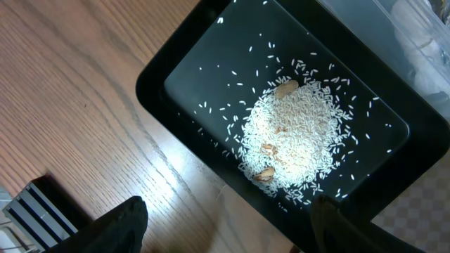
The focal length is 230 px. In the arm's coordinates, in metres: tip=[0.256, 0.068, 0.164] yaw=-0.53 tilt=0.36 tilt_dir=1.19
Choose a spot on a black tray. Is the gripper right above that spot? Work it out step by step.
Black tray: at (177, 85)
Where the gripper would land: (234, 141)
Error right in the image ≈ -0.068 m
Error up in the image ≈ 0.065 m
Image right, in the arm's axes = (cos(yaw), sin(yaw)) = (cos(-0.53), sin(-0.53)) = (0.863, -0.506)
Image up, in the arm's axes = (-sin(yaw), cos(yaw)) = (0.506, 0.863)
Move = error right × image right + error up × image up = -0.068 × (0.863, -0.506) + 0.065 × (0.506, 0.863) = (-0.026, 0.091) m
New position = tip + move = (0.256, 0.068) + (-0.026, 0.091) = (0.230, 0.159) m
Length of the move = √((-0.026)² + 0.091²) = 0.095 m
Lined up (within 0.02 m)? 0.095 ≥ 0.02, so no
